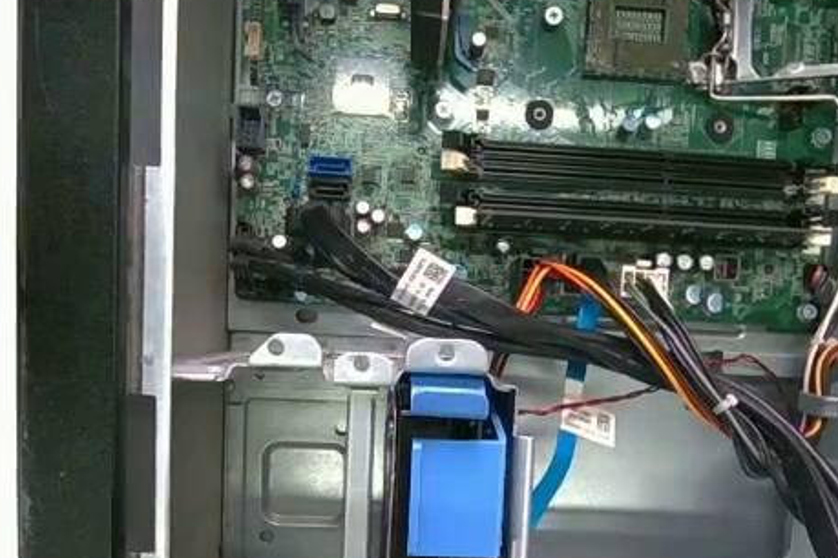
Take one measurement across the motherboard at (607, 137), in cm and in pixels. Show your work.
True span ≈ 24.3 cm
Edge pixels: (234, 137), (833, 137)
Span in pixels = 833 − 234 = 599 px
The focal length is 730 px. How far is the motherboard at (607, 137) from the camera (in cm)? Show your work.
Depth = focal length × true span ÷ span in pixels = 730 × 24.3 ÷ 599 = 29.6 cm
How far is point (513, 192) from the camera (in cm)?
28.6
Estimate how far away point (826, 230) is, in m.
0.282
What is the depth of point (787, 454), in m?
0.243
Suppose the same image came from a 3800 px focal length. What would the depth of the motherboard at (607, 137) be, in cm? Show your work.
Depth = focal length × true span ÷ span in pixels = 3800 × 24.3 ÷ 599 = 154.2 cm
